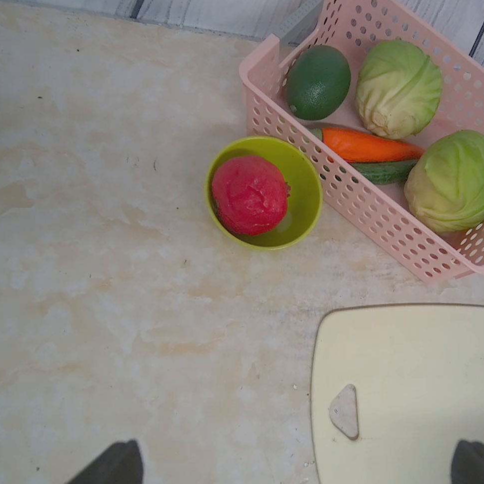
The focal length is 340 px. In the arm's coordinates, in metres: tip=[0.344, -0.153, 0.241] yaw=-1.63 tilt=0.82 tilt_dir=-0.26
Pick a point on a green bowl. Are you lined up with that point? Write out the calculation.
Green bowl: at (304, 187)
Where the gripper would land if lowered straight down: (235, 404)
Offset right in the image ≈ 0.059 m
Offset up in the image ≈ 0.191 m
Image right, in the arm's axes = (cos(yaw), sin(yaw)) = (cos(-1.63), sin(-1.63)) = (-0.059, -0.998)
Image up, in the arm's axes = (-sin(yaw), cos(yaw)) = (0.998, -0.059)
Move = offset right * image right + offset up * image up = 0.059 * (-0.059, -0.998) + 0.191 * (0.998, -0.059) = (0.187, -0.070) m
Goal = tip + move = (0.344, -0.153) + (0.187, -0.070) = (0.531, -0.223) m
Distance to move = sqrt(0.187^2 + (-0.070)^2) = 0.200 m
Lined up (within 0.02 m)? 0.200 >= 0.02, so no
